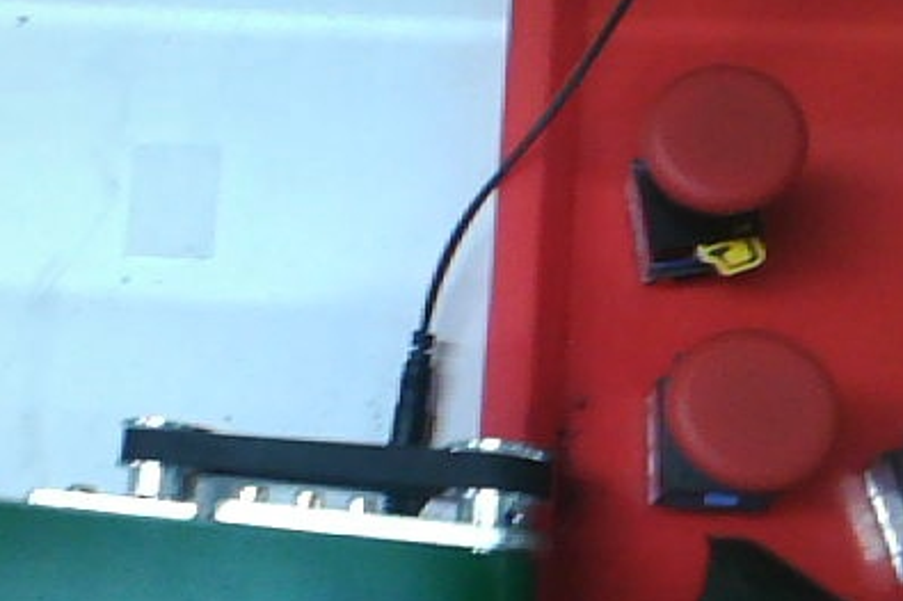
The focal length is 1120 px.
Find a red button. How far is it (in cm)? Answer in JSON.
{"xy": [725, 140], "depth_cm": 26.8}
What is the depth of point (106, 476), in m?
0.352
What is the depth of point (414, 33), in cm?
37.3
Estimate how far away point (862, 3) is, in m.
0.345
